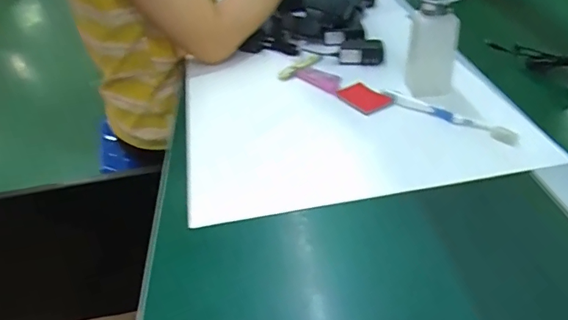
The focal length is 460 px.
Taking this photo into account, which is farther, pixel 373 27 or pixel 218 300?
pixel 373 27

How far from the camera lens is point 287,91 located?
2.313 ft

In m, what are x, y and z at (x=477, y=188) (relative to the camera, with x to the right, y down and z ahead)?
(0.203, 0.030, 0.484)

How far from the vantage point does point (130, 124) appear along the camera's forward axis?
866 millimetres

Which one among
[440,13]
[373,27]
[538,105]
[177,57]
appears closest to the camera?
[440,13]

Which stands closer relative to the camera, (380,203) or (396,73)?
(380,203)

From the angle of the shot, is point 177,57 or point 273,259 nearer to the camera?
point 273,259

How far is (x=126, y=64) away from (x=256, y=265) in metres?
0.512

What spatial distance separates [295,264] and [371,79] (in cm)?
37.4

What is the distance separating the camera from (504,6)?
1.194 m

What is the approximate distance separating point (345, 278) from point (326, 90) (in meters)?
0.289

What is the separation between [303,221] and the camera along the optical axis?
1.550 feet

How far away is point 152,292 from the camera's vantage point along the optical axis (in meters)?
0.459

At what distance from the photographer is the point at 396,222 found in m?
0.481

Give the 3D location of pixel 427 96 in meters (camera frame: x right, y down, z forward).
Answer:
(0.196, -0.087, 0.634)

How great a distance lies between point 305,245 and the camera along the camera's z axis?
477 millimetres

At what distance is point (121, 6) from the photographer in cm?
69.8

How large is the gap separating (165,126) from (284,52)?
0.256m

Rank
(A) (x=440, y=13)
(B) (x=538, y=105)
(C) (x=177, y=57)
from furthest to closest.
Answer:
(C) (x=177, y=57) → (B) (x=538, y=105) → (A) (x=440, y=13)

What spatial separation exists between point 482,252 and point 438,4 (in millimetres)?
299

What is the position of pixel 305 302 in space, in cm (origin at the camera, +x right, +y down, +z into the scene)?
(2.3, 15.0, 48.6)

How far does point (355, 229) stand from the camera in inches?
18.89

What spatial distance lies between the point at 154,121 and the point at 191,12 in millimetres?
215
